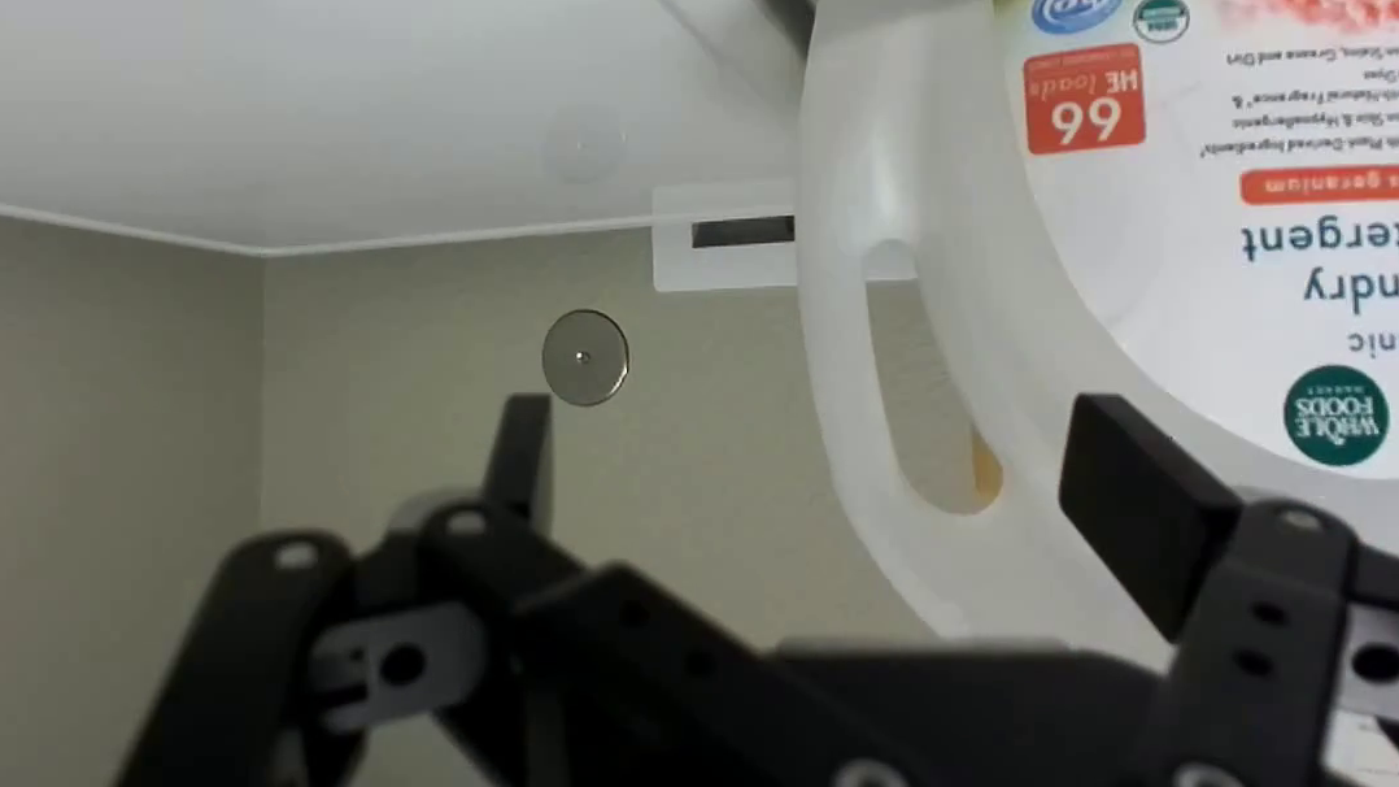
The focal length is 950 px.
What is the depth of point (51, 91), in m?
0.483
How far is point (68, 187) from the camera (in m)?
0.722
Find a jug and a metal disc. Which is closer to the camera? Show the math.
Jug: pixel (1118, 70), depth ~ 23.6 cm
Metal disc: pixel (587, 349), depth ~ 96.9 cm
Comparison: 23.6 < 96.9
Answer: jug
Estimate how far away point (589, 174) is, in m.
0.676
